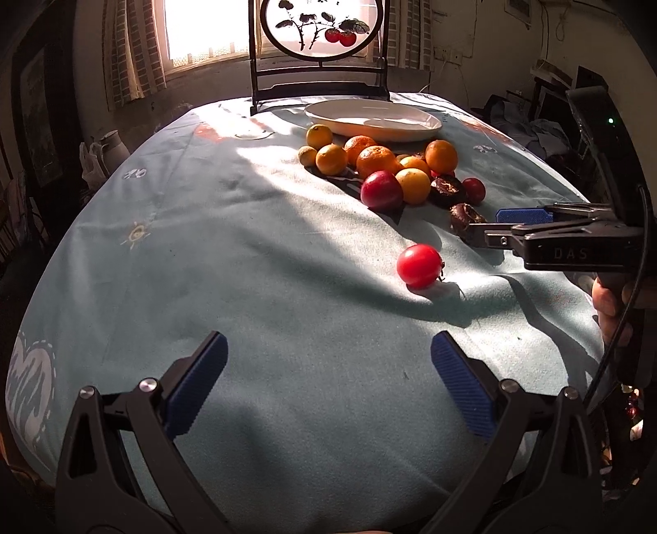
(1) Quick one: how much further out is pixel column 494, row 102 than pixel column 258, row 181?
a: 0.30 metres b: 0.63 metres c: 2.78 metres d: 1.32 metres
Solution: b
(2) Distance from pixel column 377, row 443 to pixel column 237, row 200?
a: 1.06 metres b: 0.51 metres c: 0.24 metres d: 0.12 metres
Solution: c
(3) Which one's nearer, pixel column 377, row 443 or pixel column 295, row 351?
a: pixel column 377, row 443 b: pixel column 295, row 351
Solution: a
(4) What's the depth of pixel column 237, row 200 in this frame?
a: 0.45 metres b: 0.25 metres c: 0.80 metres
Solution: b
(5) What distance separates pixel column 306, row 416 from the camera?
a: 0.11 metres b: 0.20 metres
Solution: a
(6) Camera-to-pixel column 268, row 293 range?
a: 0.17 metres b: 0.10 metres
Solution: a
